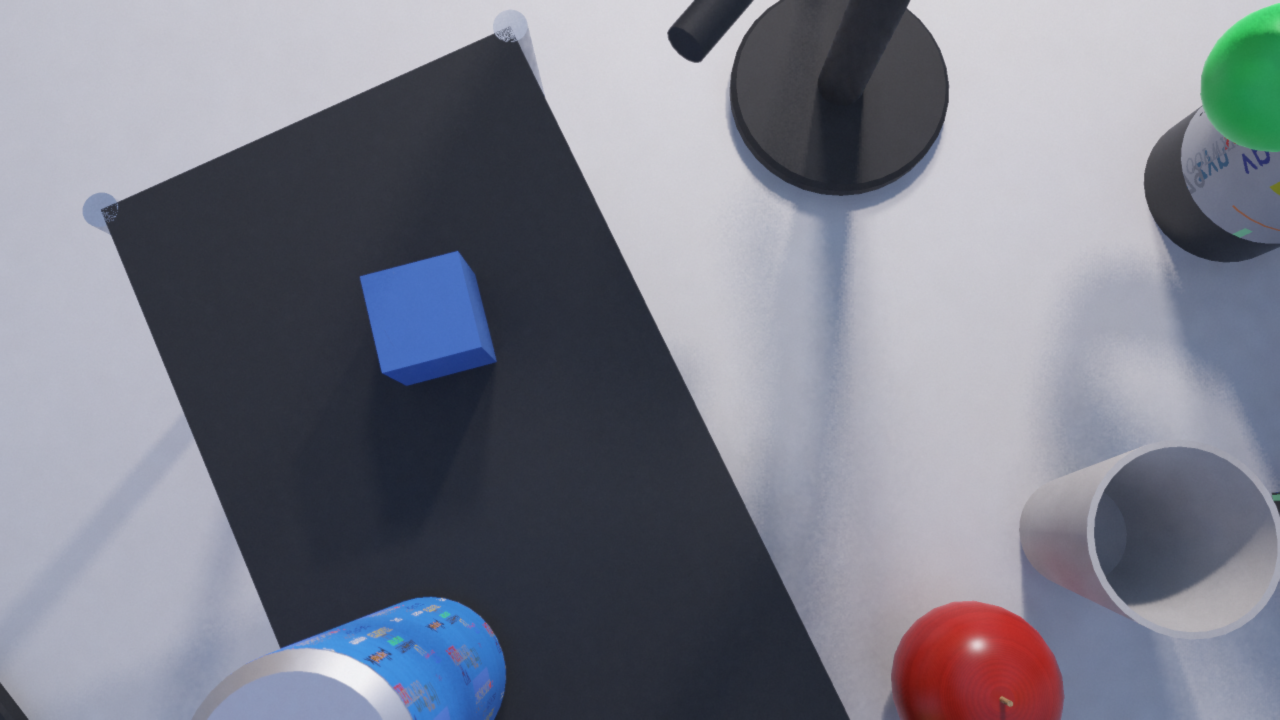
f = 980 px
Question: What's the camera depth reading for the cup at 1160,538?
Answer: about 0.500 m

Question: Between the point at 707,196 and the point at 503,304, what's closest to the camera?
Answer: the point at 503,304

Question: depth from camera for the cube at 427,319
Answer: about 0.323 m

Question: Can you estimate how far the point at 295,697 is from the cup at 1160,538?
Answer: about 0.447 m

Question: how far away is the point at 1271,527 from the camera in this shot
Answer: about 0.426 m

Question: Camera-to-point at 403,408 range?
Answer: about 0.352 m

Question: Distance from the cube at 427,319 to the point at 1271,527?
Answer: about 0.368 m

